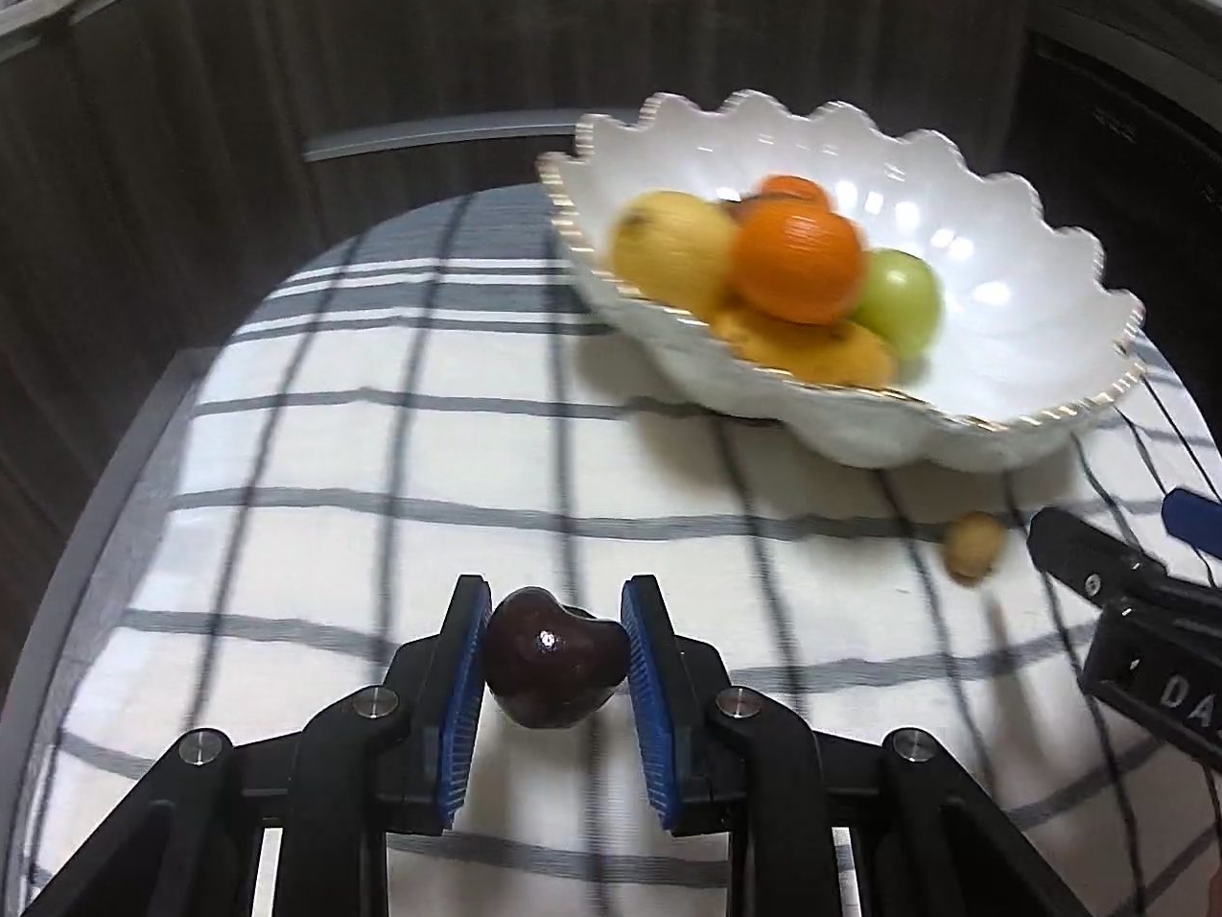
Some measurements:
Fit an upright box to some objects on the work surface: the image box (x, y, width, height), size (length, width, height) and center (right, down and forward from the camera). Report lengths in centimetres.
1. small brown nut: [943, 511, 63, 74], [2.1, 1.7, 1.9], [12.6, 3.2, 17.7] cm

